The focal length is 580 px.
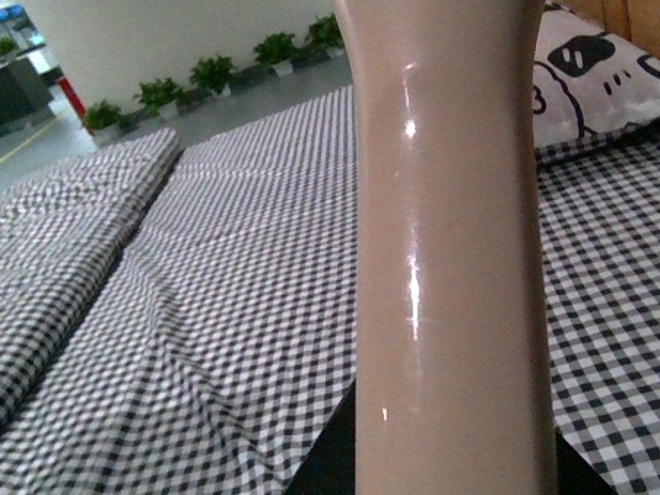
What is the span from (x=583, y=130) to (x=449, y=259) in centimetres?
76.8

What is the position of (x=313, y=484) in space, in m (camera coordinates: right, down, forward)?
(-0.002, 0.031, 0.075)

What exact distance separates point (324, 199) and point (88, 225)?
19.29 inches

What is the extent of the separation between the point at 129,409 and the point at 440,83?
0.79m

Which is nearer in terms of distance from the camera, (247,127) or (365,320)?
(365,320)

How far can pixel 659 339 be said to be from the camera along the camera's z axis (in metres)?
0.53

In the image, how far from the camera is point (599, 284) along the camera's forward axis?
627 millimetres

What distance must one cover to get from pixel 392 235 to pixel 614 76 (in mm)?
771

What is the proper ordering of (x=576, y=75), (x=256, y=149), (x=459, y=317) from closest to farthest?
(x=459, y=317) < (x=576, y=75) < (x=256, y=149)

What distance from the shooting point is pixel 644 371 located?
51.1 cm

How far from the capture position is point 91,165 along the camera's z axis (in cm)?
158.2

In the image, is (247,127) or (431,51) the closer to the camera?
(431,51)

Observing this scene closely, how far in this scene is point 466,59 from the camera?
0.254ft

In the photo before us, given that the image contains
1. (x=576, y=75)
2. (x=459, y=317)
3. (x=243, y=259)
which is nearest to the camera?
(x=459, y=317)

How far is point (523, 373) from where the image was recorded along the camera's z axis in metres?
0.07

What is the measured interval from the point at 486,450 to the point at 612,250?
0.68 meters

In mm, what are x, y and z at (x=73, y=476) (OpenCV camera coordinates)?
(-302, 271, 706)

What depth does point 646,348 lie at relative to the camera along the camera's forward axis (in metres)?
0.53

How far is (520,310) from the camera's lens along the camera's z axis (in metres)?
0.07

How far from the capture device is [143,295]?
1026 millimetres

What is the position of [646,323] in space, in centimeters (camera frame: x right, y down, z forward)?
(31.7, 7.6, 55.6)

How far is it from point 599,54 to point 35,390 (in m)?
0.93

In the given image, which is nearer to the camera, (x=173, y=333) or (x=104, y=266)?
(x=173, y=333)
